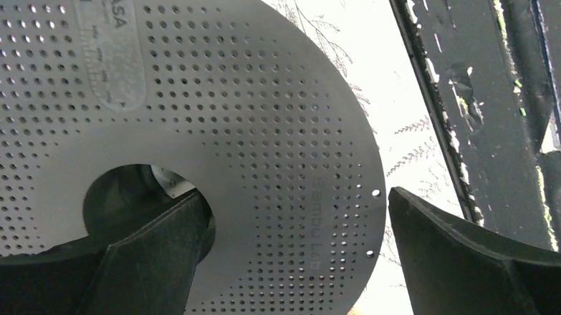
<question>Hey, is the black perforated disc spool within 3 centimetres of your fingertips right now?
A: No
B: Yes</question>
<answer>A</answer>
